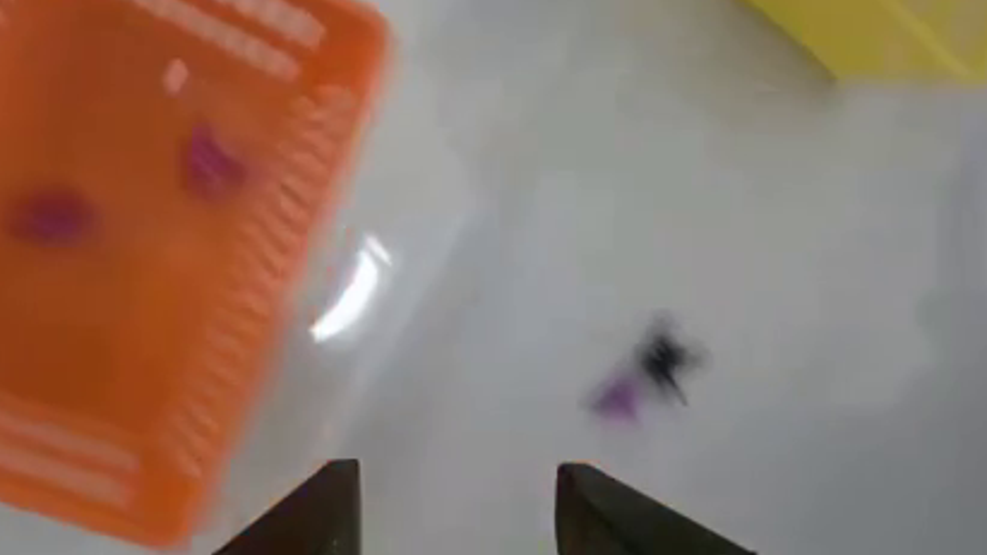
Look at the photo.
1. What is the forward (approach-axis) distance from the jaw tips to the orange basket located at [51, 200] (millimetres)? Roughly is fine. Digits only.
140
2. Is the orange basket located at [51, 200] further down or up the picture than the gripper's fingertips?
up
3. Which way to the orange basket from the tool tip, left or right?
left
